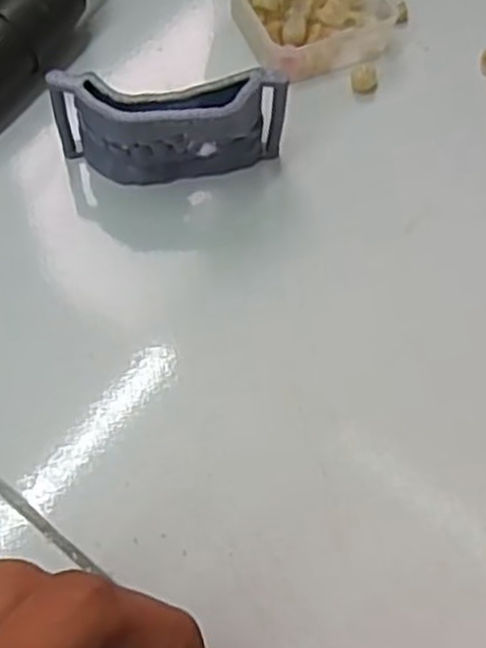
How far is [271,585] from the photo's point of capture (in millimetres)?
234

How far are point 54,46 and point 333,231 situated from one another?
131 mm

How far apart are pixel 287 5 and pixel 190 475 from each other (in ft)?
0.640

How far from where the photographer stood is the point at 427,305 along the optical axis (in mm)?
280

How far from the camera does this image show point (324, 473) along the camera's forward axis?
25.0cm

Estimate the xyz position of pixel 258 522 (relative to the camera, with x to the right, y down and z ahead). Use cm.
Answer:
(0.4, 6.1, 24.2)

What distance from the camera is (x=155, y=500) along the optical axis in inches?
9.56

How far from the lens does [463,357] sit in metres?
0.272

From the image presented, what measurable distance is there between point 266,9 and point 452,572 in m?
0.226

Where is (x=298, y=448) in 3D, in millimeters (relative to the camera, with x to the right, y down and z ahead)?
(17, 40, 253)

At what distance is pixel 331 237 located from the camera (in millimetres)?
290

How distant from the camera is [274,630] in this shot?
229 millimetres

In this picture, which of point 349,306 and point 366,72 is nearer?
point 349,306

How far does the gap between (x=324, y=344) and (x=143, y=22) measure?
16.5cm

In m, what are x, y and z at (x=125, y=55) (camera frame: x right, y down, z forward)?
(-0.050, -0.111, 0.325)

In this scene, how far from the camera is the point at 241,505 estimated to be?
244 mm

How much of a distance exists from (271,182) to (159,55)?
78 millimetres

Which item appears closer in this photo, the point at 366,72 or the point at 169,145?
the point at 169,145

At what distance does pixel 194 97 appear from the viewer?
0.862ft

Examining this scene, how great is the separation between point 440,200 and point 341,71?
0.068m
